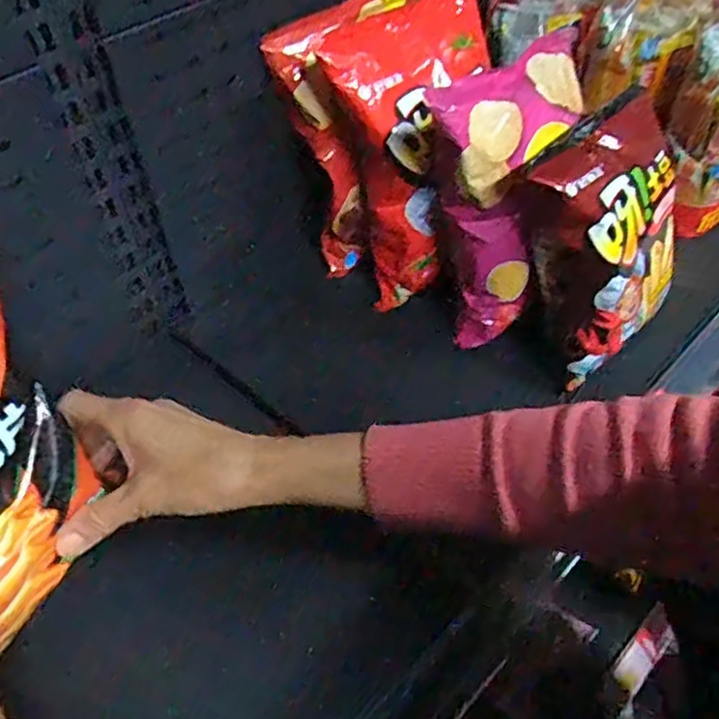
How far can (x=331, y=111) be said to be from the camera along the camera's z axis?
1.755 feet

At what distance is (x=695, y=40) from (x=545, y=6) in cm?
14.9

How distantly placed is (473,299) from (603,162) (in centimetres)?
14.3

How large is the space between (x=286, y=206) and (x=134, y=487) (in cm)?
30.4

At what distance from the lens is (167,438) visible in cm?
40.4

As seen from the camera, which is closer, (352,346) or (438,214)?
(438,214)

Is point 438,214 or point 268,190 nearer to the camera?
point 438,214

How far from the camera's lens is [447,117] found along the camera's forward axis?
46.1cm

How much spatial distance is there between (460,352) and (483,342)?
0.024 m

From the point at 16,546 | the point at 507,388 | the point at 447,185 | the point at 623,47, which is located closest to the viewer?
the point at 16,546

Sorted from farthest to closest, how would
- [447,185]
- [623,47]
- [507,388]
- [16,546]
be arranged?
1. [623,47]
2. [507,388]
3. [447,185]
4. [16,546]

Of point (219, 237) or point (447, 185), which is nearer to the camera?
point (447, 185)

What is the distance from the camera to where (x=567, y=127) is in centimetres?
50.8

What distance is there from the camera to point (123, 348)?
0.551 m

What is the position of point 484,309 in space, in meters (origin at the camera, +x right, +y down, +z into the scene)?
(0.101, -0.040, 0.557)

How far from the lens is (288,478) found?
0.398 meters

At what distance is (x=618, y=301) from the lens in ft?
1.628

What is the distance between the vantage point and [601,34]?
2.095ft

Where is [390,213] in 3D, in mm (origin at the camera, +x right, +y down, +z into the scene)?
(26, -121, 571)

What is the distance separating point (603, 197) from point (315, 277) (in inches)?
10.91

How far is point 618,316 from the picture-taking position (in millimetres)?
503

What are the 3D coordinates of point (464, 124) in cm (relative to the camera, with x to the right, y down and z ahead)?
(7.0, -15.6, 46.0)

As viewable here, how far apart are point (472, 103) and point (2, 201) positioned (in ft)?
1.059
